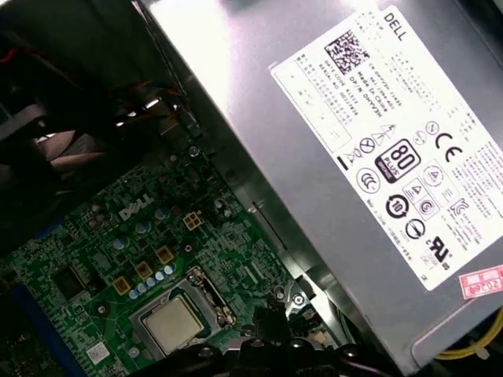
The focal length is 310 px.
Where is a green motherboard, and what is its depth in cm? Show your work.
Position in the image: (159, 266)
Edge pixels: (64, 340), (242, 207)
Size in pixels = sqrt((242 - 64)^2 + (340 - 207)^2) = 222 px
Real size: about 15.9 cm
Distance = focal length * real size / size in pixels = 310 * 15.9 / 222 = 22.2 cm
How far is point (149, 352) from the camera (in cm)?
22.0
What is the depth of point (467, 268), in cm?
9.0
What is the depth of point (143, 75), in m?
0.164
